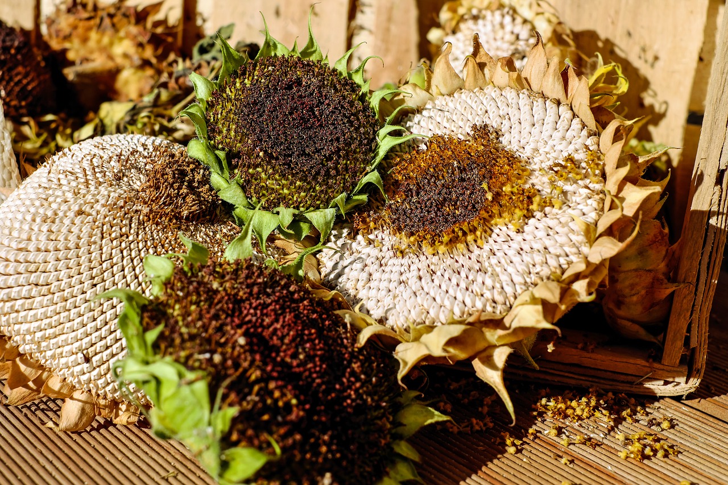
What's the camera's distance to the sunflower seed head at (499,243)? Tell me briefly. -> The camera is separated from the sunflower seed head at (499,243) by 20.5 inches.
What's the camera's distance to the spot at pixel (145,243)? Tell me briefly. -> The camera is separated from the spot at pixel (145,243) by 20.7 inches.
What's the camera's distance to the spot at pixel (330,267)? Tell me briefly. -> The camera is separated from the spot at pixel (330,267) by 22.0 inches.
